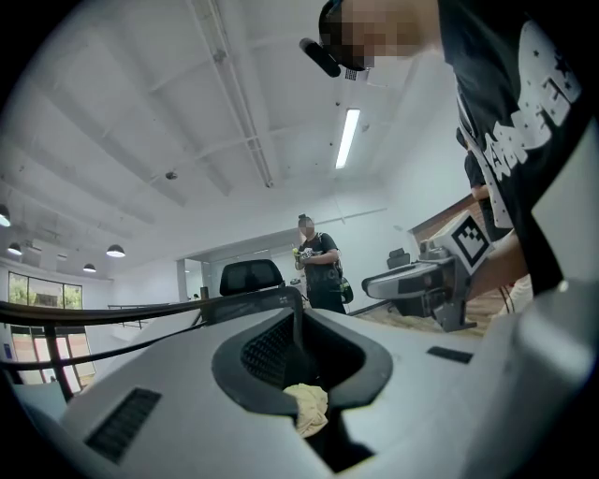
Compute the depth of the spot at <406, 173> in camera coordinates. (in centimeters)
About 255.0 centimeters from the camera.
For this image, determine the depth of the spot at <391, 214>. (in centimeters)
Close to 320.4 centimeters.
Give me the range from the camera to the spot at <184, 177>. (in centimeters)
It's roughly 257.9 centimeters from the lens.
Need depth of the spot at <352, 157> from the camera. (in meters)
It's roughly 2.920 meters from the lens.
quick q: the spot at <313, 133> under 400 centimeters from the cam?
yep
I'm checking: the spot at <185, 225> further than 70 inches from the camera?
yep
